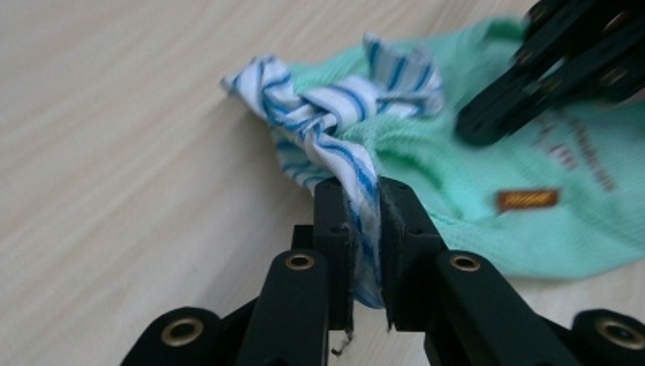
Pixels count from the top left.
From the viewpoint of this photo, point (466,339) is 2.2 in away.
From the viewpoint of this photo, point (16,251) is 6.0 in away.
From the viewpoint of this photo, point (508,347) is 1.9 in away.
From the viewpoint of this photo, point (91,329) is 5.5 in away.
